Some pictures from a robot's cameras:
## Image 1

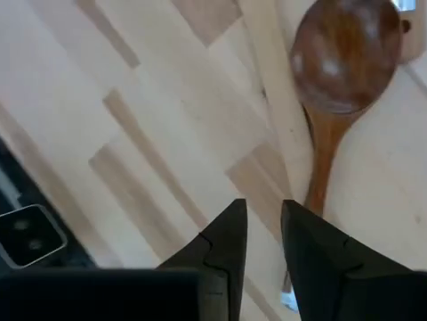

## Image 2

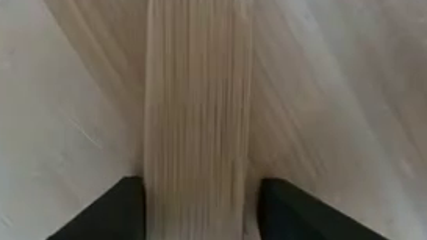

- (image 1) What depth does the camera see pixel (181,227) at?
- 224 millimeters
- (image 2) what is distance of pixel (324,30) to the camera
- 81 millimeters
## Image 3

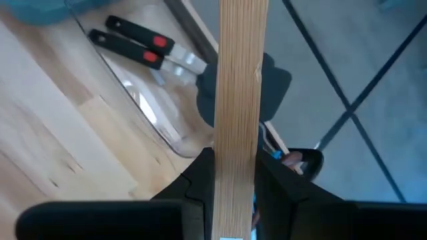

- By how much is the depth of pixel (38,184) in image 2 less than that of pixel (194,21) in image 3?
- 306 millimeters
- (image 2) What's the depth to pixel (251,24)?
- 80 millimeters
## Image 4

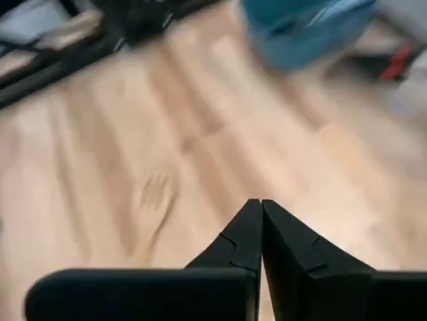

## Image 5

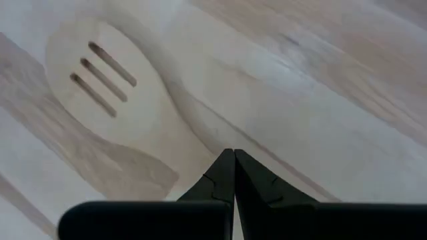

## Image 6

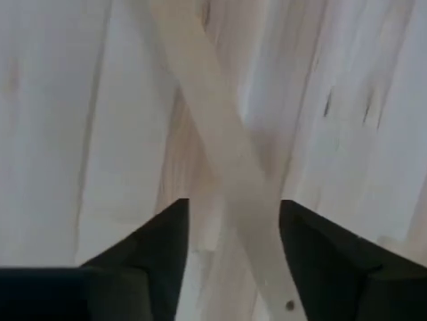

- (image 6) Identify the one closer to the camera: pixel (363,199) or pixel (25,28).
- pixel (25,28)
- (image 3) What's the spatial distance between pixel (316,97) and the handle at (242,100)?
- 1836 millimeters
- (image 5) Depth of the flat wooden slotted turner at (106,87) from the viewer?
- 139 millimeters
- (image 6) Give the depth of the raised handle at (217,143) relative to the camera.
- 179 millimeters
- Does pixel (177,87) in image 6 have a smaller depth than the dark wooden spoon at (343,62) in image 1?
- no
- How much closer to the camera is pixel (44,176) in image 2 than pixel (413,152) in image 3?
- 2140 millimeters
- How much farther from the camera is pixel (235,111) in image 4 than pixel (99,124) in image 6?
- 294 millimeters
